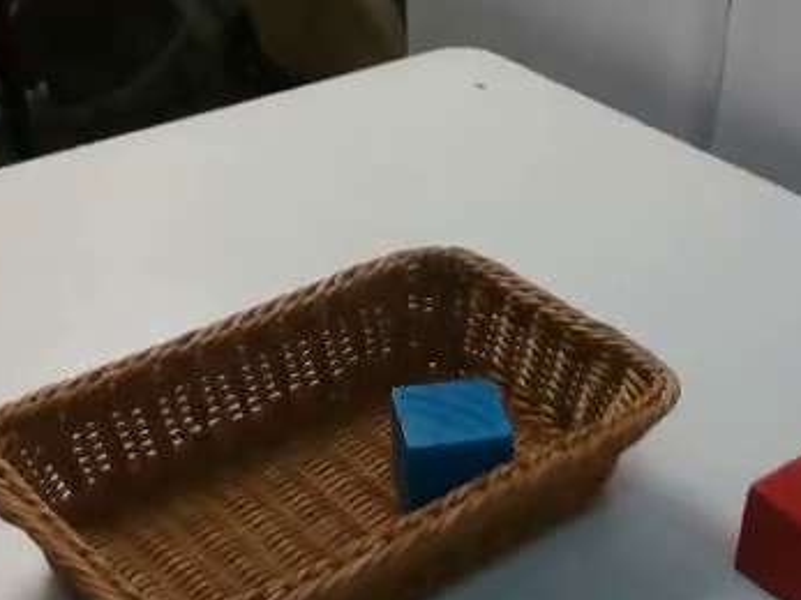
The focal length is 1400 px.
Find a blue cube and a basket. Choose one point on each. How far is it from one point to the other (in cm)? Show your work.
Blue cube: at (448, 425), depth ≈ 63.8 cm
Basket: at (201, 483), depth ≈ 68.8 cm
Difference across the image ≈ 12.5 cm
Depth difference = 68.8 − 63.8 = 5.0 cm
Distance = √(difference across the image² + depth difference²) = √(12.5² + 5.0²) = 13.5 cm
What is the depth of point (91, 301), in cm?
83.8
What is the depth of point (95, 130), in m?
2.80
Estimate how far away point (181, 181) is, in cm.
96.9
